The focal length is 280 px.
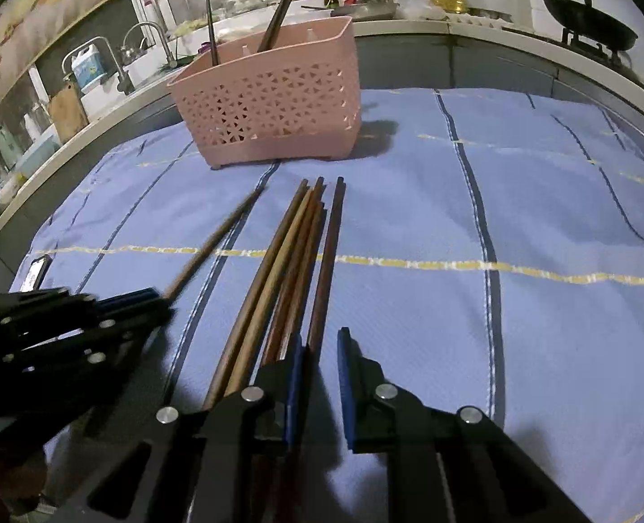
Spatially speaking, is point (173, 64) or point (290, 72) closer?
point (290, 72)

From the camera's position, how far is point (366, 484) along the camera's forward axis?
0.270 ft

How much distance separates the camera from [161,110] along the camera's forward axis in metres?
0.551

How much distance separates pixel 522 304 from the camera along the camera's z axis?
115 millimetres

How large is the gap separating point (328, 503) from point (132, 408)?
0.410 feet

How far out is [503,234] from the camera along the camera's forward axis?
5.62 inches

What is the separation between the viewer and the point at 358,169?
210mm

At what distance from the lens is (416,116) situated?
0.885 ft

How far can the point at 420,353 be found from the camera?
0.115 meters

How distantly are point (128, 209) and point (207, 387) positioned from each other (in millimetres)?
247

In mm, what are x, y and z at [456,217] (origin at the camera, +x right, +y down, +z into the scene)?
(84, -28, 158)

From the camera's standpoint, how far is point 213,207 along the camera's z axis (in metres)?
0.218

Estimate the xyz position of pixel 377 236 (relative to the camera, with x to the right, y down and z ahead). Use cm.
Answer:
(3.3, -1.5, 16.3)

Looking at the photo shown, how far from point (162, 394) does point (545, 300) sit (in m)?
0.219

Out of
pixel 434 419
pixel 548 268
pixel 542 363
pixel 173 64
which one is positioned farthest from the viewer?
pixel 173 64

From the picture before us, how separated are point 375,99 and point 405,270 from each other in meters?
0.290

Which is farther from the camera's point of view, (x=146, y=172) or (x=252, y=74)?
(x=146, y=172)
